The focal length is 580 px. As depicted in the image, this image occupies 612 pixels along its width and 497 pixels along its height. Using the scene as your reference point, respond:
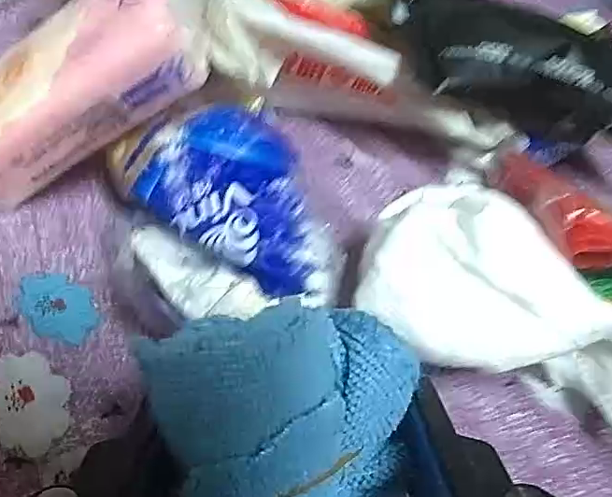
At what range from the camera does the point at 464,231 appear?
0.487ft

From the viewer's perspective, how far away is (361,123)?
223mm

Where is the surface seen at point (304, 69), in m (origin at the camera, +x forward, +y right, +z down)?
(0.179, 0.000, -0.057)

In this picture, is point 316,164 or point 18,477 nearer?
point 18,477

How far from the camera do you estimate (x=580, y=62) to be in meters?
0.214

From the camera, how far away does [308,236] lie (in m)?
0.139

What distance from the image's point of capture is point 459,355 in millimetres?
143

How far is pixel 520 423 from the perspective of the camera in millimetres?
156

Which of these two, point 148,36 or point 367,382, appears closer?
point 367,382

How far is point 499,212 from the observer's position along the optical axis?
0.149 metres

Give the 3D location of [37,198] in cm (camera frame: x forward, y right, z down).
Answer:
(16.1, -8.1, -1.5)

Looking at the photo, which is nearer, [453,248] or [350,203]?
[453,248]

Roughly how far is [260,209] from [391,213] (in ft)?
0.124

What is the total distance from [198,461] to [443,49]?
0.164 meters

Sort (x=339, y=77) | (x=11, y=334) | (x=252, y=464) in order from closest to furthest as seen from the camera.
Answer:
(x=252, y=464), (x=11, y=334), (x=339, y=77)

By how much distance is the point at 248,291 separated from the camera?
0.133 m

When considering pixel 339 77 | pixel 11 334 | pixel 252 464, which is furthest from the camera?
pixel 339 77

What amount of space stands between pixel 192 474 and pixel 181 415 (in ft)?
0.037

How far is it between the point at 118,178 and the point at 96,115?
0.023 metres

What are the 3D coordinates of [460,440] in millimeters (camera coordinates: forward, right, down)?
(95, 27, 34)

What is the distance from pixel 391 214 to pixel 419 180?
6.2 centimetres

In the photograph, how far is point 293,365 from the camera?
0.321 ft

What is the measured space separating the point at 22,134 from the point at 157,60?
0.042 metres
